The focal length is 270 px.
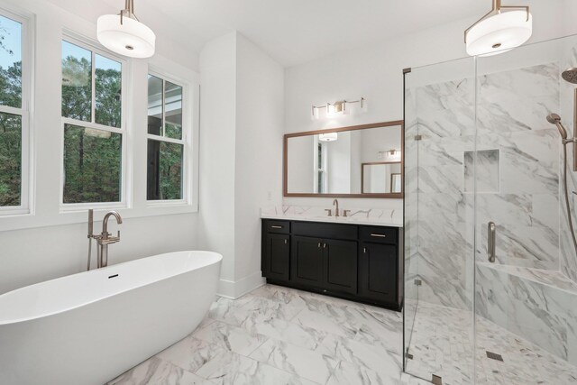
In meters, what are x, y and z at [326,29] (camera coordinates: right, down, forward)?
(0.42, -1.81, 3.02)

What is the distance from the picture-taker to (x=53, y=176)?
82.9 inches

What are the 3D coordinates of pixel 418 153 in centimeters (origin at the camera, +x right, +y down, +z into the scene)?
(101, -30, 212)

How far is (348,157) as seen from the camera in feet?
11.4

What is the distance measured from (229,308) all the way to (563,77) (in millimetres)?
3148

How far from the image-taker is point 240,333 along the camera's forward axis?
2.28 meters

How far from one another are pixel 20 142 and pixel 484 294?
340 centimetres

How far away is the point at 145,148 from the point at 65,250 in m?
1.15

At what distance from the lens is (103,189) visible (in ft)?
8.36

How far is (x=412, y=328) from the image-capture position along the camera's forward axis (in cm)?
195

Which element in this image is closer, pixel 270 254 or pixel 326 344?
pixel 326 344

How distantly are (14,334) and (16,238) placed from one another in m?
0.97

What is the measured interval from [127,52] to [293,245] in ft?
8.00

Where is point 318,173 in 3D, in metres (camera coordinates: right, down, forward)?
(0.40, -0.25, 3.66)

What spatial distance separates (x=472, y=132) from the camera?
187cm

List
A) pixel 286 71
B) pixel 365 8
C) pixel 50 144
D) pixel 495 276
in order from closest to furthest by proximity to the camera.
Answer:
1. pixel 495 276
2. pixel 50 144
3. pixel 365 8
4. pixel 286 71

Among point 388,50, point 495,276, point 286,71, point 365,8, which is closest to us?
point 495,276

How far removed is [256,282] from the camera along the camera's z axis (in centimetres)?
337

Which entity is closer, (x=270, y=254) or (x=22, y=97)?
(x=22, y=97)

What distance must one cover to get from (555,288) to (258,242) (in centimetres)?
269

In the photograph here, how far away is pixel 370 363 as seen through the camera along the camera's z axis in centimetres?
189

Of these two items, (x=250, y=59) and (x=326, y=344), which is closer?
(x=326, y=344)

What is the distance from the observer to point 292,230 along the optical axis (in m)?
3.30
